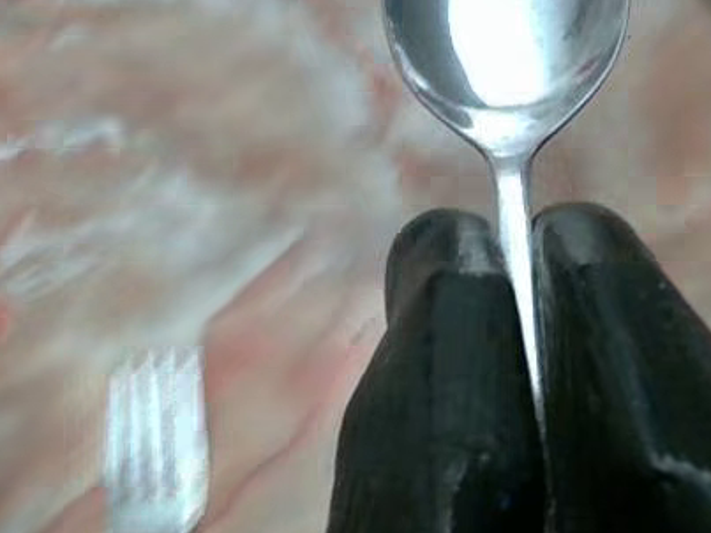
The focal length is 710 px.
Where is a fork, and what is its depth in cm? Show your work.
Pixel: (157, 452)
Opposite edges: (108, 502), (205, 502)
Size in the image = 205 - 108 = 97 px
Real size ≈ 2.5 cm
Depth = focal length * real size / size in the image = 710 * 2.5 / 97 = 18.3 cm
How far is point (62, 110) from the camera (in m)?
0.314
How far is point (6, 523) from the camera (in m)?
0.182
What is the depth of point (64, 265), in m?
0.246
